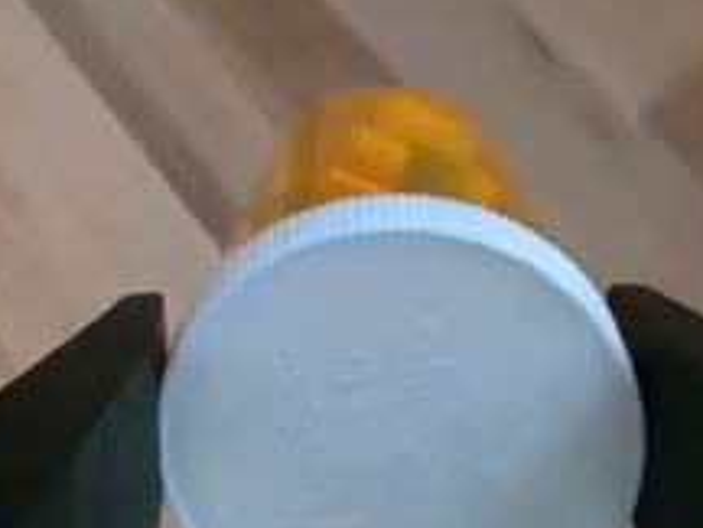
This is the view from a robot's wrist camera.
(1) Find the distance between pixel 255,37 and pixel 157,327. (in cm) Number only.
Solution: 29.8
(2) Can you tell how far pixel 255,37 is from the camera? (in cm) Number only.
Solution: 37.9
(3) Looking at this photo, is pixel 209,109 or pixel 245,418 farther from where the picture was taken?
Solution: pixel 209,109
(4) At what distance from the camera does pixel 73,298 appear? (in cm) Number only.
Solution: 38.8
(5) I want to know how far pixel 73,298 is from pixel 330,415. (in cm) Number only.
Solution: 31.0
